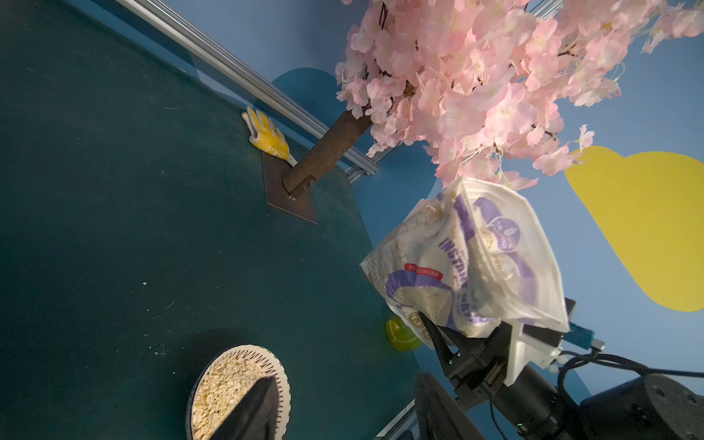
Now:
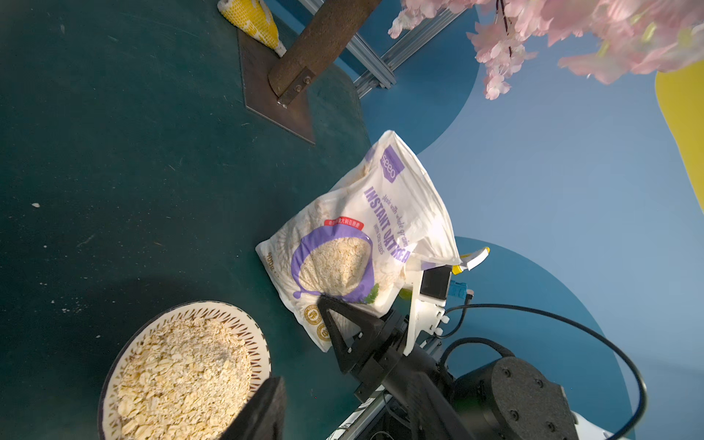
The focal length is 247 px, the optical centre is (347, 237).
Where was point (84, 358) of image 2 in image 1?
[165, 387]
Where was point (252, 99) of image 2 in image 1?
[271, 197]
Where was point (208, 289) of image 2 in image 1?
[242, 340]
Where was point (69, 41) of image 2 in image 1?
[167, 179]
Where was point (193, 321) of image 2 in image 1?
[237, 360]
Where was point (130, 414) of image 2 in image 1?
[199, 425]
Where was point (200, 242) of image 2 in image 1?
[237, 304]
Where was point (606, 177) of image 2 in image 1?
[547, 236]
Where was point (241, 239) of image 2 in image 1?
[265, 301]
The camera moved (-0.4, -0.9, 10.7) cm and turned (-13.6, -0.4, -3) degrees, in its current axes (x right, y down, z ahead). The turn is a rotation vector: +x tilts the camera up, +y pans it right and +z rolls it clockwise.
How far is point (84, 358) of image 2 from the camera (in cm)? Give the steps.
Same point in image 1: (165, 387)
Lens distortion: small, but non-square pixels can throw off triangulation
Depth ~ 17.6 cm
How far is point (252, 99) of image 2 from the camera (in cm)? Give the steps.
Same point in image 1: (271, 197)
Lens distortion: small, but non-square pixels can throw off triangulation
Depth ~ 36.5 cm
